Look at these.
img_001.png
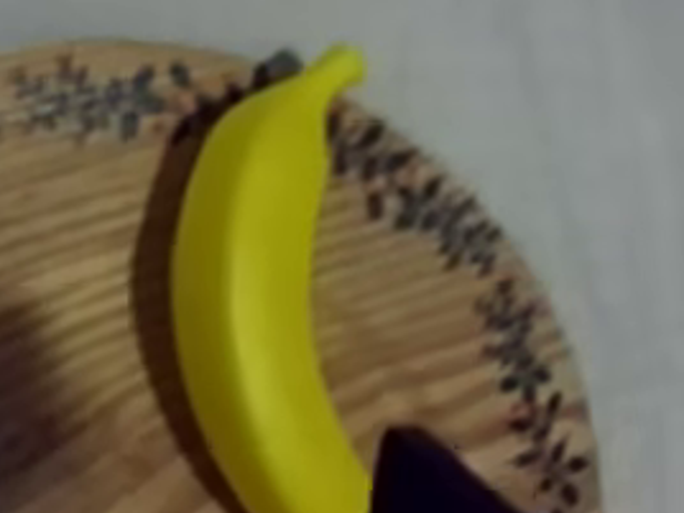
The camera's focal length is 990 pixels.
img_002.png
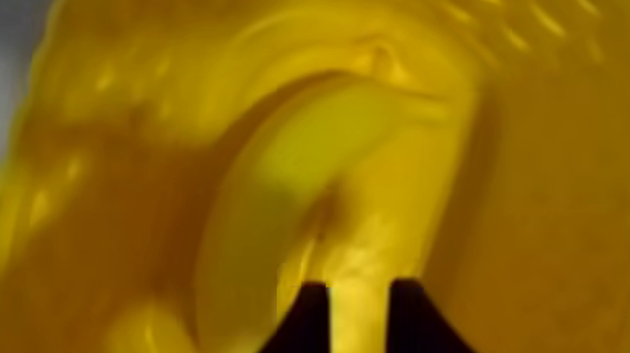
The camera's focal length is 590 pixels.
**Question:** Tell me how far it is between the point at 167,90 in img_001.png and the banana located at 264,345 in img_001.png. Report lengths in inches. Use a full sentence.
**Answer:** The actual distance between the point at 167,90 in img_001.png and the banana located at 264,345 in img_001.png is close to 3.0 inches.

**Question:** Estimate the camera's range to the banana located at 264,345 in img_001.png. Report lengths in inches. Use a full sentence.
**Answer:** The range from the camera to the banana located at 264,345 in img_001.png is 9.8 inches.

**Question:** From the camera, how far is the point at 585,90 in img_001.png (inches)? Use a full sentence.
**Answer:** The picture puts the point at 585,90 in img_001.png at a depth of 14.4 inches.

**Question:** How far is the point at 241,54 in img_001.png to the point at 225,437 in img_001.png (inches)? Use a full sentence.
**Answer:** Taking depth into account, the point at 241,54 in img_001.png and the point at 225,437 in img_001.png are 4.6 inches apart.

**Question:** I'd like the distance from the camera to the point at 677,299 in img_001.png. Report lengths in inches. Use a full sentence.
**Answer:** The camera sees the point at 677,299 in img_001.png at a depth of 14.9 inches.

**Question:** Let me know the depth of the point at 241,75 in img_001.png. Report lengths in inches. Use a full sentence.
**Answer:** The point at 241,75 in img_001.png appears at a camera distance of 11.1 inches.

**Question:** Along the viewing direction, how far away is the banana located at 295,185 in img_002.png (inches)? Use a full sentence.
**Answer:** The z-distance from the camera to the banana located at 295,185 in img_002.png is 9.3 inches.

